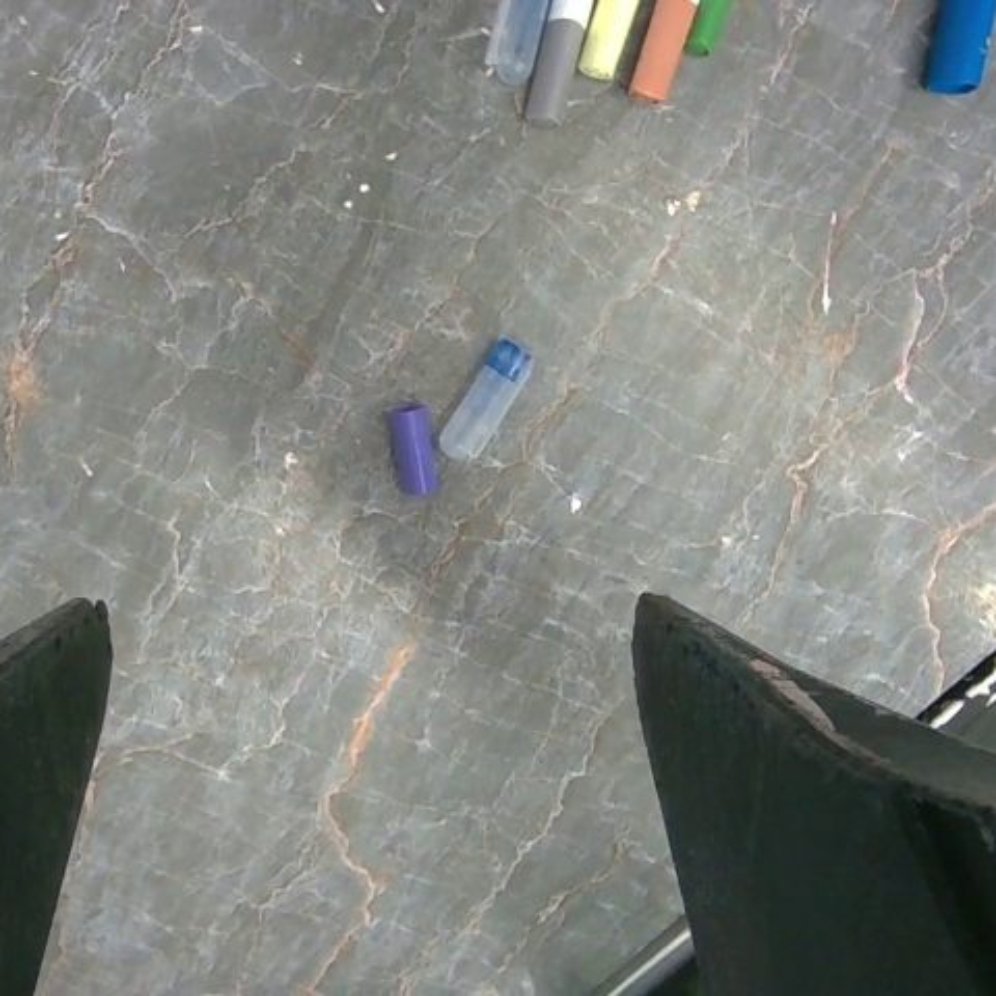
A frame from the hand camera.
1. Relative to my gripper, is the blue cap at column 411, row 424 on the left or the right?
right
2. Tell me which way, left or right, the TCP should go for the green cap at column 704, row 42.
right
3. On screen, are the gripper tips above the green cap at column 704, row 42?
nope
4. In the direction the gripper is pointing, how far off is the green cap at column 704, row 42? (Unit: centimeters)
21.1 cm
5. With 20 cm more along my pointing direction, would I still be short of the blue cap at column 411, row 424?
nope
